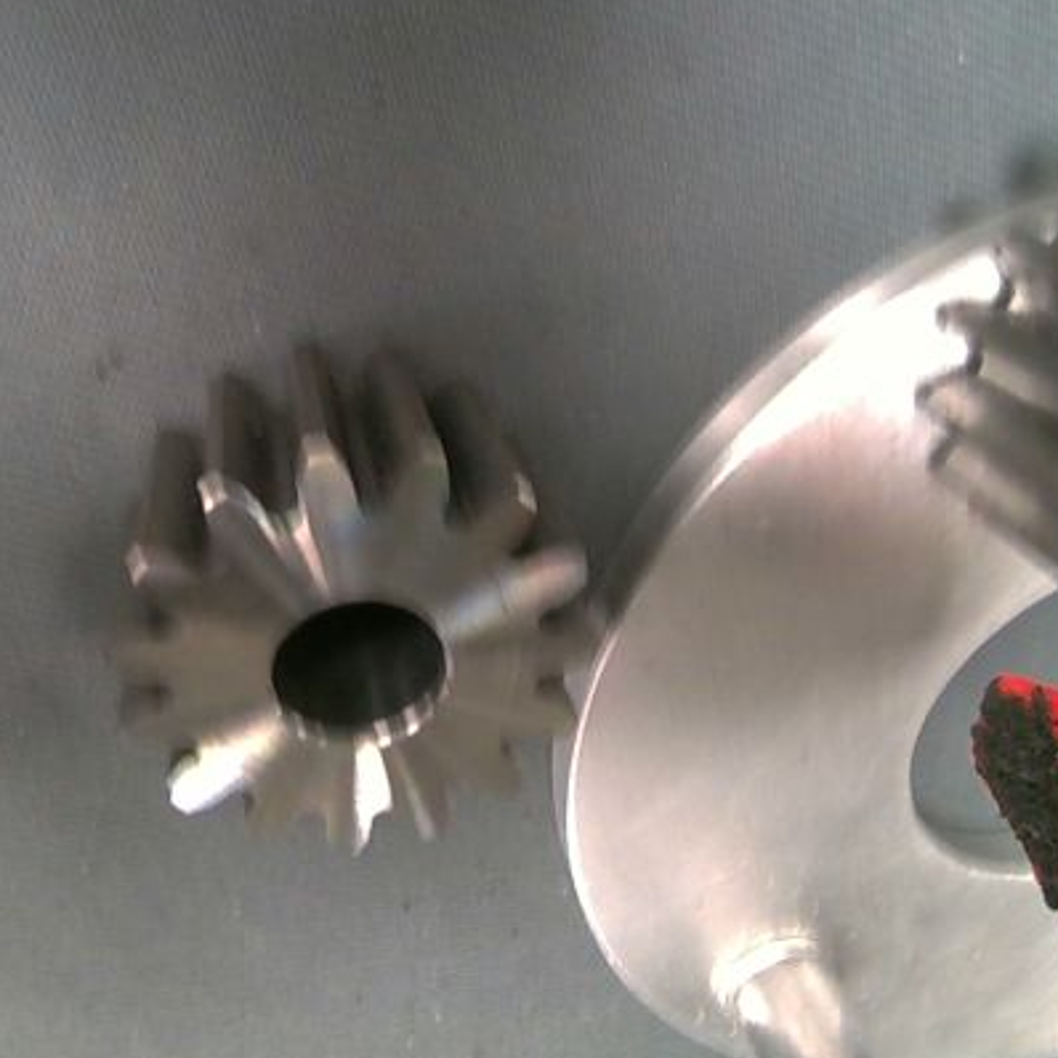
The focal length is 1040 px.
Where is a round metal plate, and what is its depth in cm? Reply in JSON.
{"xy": [801, 586], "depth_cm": 11.7}
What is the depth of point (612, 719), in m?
0.123
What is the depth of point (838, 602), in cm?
11.9
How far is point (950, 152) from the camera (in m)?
0.106
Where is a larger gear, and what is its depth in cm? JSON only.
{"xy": [352, 572], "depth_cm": 8.7}
